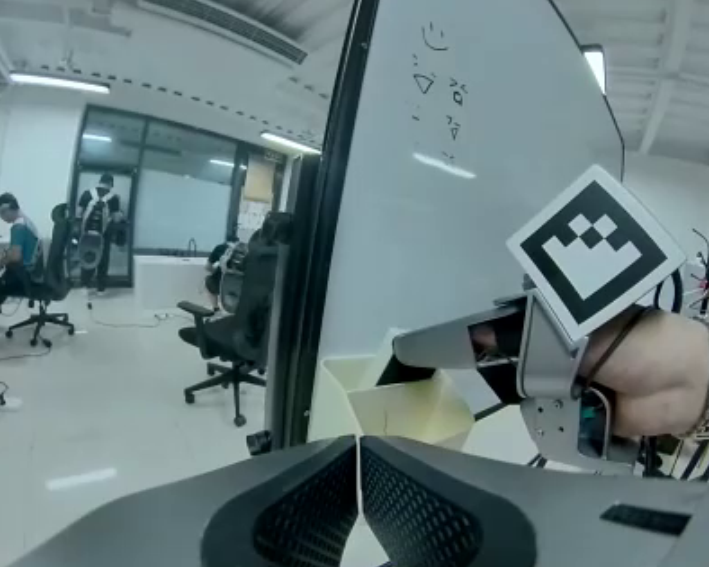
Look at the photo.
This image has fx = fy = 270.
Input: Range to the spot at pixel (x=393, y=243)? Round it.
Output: ~26cm
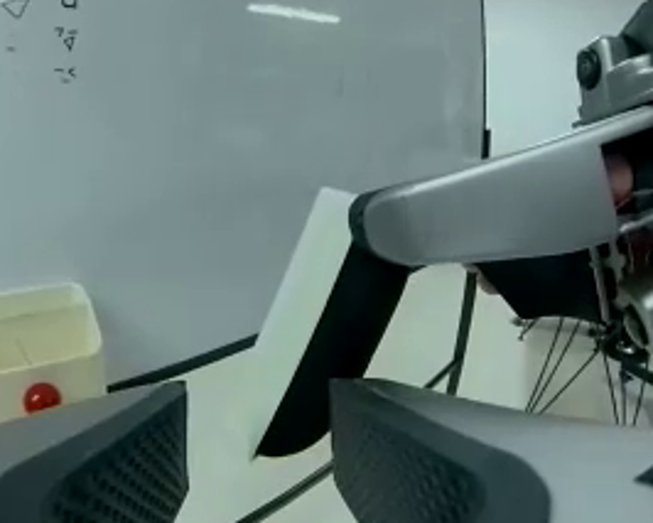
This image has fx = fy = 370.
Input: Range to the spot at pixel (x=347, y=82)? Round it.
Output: ~56cm
